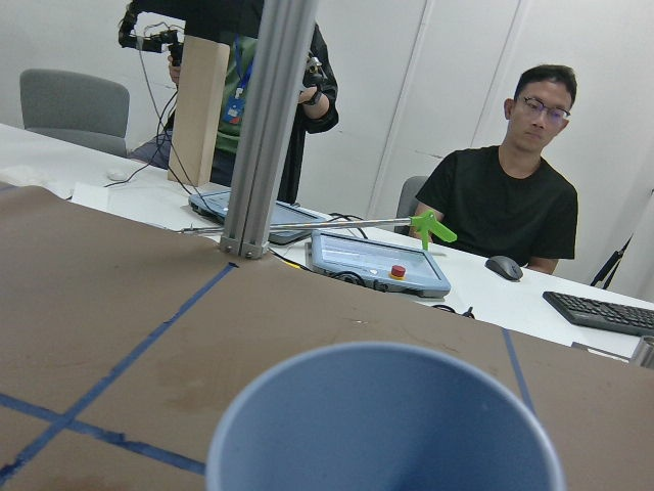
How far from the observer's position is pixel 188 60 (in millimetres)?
1268

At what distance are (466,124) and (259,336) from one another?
220.5cm

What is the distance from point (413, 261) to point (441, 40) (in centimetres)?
168.0

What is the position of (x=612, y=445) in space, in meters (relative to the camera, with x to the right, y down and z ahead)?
(0.291, 0.206, 0.481)

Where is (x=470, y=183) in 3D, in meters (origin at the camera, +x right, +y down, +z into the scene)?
(0.465, -0.197, 1.546)

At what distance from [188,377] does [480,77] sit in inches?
92.34

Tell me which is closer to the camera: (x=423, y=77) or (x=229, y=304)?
(x=229, y=304)

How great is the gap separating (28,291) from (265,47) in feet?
1.300

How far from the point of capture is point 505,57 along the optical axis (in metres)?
2.326

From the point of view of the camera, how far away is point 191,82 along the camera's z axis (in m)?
1.284

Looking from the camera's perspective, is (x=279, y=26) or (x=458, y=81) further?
(x=458, y=81)

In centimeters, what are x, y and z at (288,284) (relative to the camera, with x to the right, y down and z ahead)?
(-5.5, 5.7, 65.6)

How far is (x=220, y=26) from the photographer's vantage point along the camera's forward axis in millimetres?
1232

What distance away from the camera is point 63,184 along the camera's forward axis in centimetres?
111.6

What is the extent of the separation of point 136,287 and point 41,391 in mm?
192

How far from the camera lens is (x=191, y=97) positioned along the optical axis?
4.251 feet

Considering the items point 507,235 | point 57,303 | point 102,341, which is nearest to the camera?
point 102,341

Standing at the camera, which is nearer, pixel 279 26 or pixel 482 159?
pixel 279 26

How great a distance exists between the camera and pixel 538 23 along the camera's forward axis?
225.7 centimetres

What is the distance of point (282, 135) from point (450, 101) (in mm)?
2005

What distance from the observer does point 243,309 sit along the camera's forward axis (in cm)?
56.2

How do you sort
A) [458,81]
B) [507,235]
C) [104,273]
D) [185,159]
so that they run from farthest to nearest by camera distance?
[458,81], [507,235], [185,159], [104,273]

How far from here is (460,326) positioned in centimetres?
66.1
